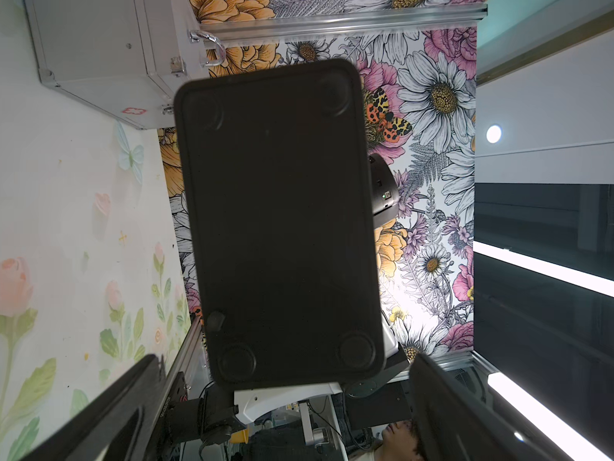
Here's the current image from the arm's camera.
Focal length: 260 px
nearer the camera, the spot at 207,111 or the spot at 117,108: The spot at 207,111.
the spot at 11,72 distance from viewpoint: 23.6 centimetres.
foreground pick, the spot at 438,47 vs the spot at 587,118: The spot at 438,47.
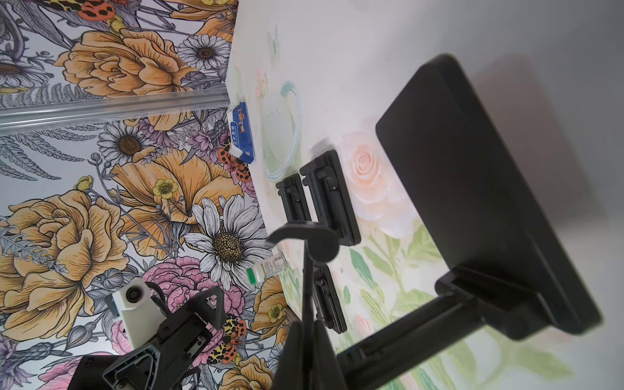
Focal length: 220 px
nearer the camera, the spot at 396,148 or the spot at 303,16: The spot at 396,148.
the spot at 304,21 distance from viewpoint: 25.3 centimetres.
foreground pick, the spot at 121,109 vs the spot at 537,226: The spot at 537,226.
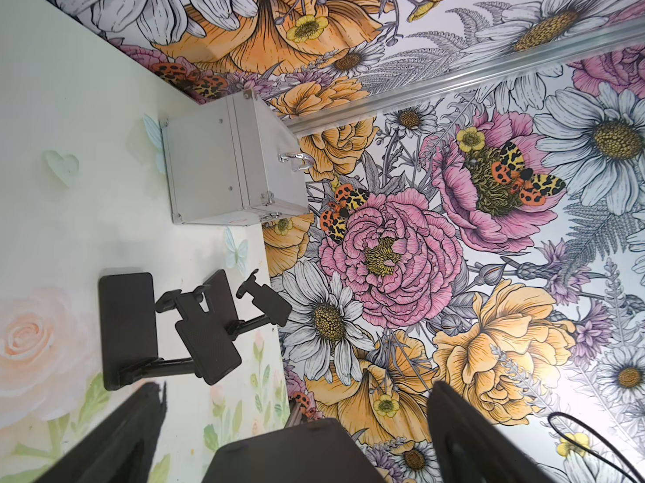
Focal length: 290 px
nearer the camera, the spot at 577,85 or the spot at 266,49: The spot at 266,49.
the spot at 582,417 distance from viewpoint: 76.4 centimetres.
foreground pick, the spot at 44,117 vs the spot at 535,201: The spot at 44,117.
